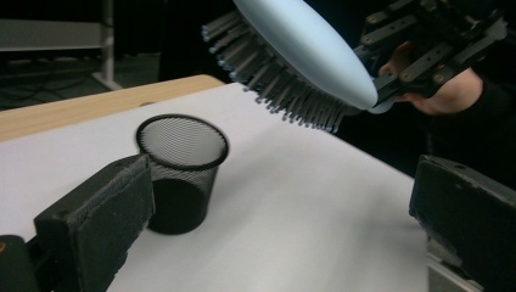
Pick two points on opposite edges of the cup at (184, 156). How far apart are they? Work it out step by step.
True size ≈ 12.5 cm
Edge pixels: (179, 115), (193, 228)
Size in the image = √((193 - 179)² + (228 - 115)²) = 114 px
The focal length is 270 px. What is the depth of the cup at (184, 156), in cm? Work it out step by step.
Depth = focal length · true size / size in the image = 270 · 12.5 / 114 = 29.6 cm
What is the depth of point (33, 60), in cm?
166.3
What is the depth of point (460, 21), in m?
0.195
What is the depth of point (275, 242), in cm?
31.6
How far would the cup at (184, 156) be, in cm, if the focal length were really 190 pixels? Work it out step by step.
Depth = focal length · true size / size in the image = 190 · 12.5 / 114 = 20.8 cm
